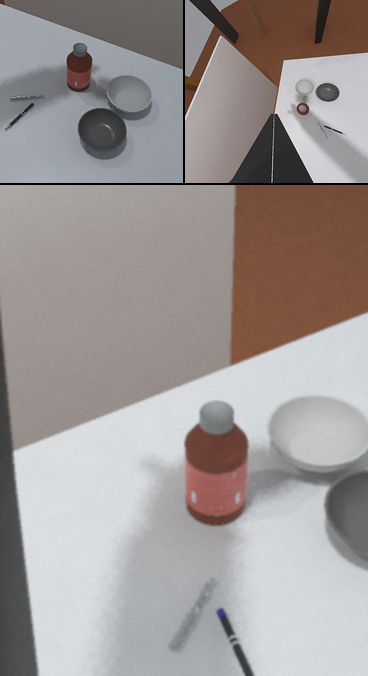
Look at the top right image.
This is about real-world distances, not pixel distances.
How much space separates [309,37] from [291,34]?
0.43 m

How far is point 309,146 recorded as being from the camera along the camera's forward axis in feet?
1.20

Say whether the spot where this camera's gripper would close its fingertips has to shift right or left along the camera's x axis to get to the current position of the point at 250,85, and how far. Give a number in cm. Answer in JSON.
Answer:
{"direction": "left", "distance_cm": 25.6}

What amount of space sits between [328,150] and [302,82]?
1.180 ft

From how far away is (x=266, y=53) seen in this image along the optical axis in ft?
5.74

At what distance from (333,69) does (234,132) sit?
2.765 ft

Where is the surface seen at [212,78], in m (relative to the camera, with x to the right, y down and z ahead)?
(-0.381, -0.077, 0.425)

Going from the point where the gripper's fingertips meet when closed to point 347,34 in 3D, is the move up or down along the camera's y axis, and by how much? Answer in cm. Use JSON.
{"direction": "up", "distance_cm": 99.9}

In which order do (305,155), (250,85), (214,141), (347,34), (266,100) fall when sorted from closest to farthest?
1. (305,155)
2. (214,141)
3. (250,85)
4. (266,100)
5. (347,34)

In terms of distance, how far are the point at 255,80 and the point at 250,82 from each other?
0.08 metres

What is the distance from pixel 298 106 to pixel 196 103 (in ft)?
1.71

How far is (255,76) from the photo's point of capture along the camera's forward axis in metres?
0.77

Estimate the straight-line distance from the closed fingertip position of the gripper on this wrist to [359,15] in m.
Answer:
2.22

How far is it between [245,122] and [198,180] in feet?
1.25

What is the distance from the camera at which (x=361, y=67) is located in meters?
0.37

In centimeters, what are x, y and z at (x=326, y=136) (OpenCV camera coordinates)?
(24.0, 21.7, 34.5)

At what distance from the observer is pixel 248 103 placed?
707mm

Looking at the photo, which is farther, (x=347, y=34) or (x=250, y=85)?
(x=347, y=34)

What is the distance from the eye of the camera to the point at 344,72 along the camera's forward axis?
39.5 cm

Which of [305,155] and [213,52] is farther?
[213,52]

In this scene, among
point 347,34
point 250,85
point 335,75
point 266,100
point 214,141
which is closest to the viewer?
point 335,75

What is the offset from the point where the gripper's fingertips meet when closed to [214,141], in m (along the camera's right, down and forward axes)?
(-0.396, 0.283, 0.334)

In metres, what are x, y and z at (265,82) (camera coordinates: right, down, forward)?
(-0.148, -0.117, 0.970)

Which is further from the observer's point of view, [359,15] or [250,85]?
[359,15]

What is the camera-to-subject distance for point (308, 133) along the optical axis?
381mm

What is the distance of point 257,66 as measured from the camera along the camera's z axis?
1.74 metres

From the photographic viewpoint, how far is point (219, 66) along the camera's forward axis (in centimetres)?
45.4
